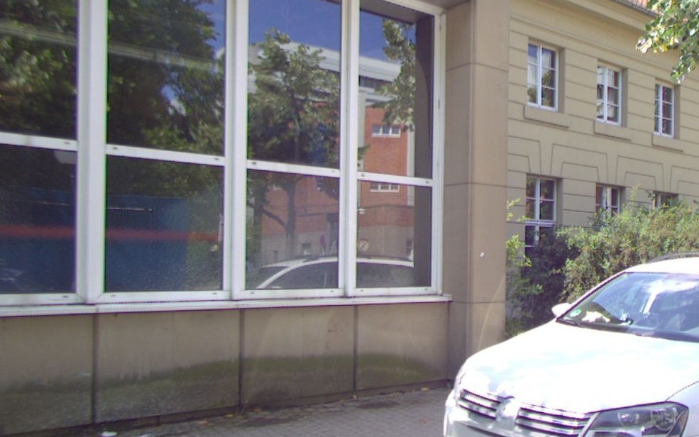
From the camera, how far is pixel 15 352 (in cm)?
554

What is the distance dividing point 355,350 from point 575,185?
11.7 meters

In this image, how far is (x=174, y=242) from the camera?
7421 mm

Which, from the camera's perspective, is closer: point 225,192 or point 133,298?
point 133,298

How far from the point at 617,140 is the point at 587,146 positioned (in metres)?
1.20

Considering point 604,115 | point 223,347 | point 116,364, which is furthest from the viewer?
point 604,115

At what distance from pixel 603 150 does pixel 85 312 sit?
14949 mm

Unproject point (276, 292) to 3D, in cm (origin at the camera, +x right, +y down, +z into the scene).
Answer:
(-66, 68, 679)

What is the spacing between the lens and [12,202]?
5.77m

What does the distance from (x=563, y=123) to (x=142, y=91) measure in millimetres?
10123

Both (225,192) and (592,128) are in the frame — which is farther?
(592,128)

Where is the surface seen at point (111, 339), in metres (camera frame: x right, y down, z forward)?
(-1.82, 0.92, 5.87)

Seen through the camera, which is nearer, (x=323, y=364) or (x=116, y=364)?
(x=116, y=364)

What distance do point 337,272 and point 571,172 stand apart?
11475 millimetres

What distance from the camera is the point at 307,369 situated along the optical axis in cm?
672

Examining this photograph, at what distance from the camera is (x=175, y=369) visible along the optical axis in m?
6.10

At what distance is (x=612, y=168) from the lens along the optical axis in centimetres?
1791

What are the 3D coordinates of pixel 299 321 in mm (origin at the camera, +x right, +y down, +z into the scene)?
(-446, 926, 6703)

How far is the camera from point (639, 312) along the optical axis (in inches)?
210

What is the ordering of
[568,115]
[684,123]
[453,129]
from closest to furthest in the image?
1. [453,129]
2. [568,115]
3. [684,123]

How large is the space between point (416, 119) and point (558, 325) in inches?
176

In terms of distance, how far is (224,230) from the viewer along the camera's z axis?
657 centimetres

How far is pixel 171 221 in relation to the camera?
771 cm
